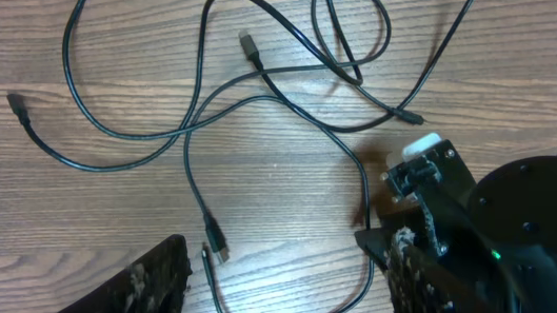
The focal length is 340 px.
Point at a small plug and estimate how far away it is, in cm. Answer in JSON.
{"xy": [214, 233], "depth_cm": 33.2}
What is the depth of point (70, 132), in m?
0.320
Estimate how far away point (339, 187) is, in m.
0.352
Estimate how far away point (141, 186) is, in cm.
33.1
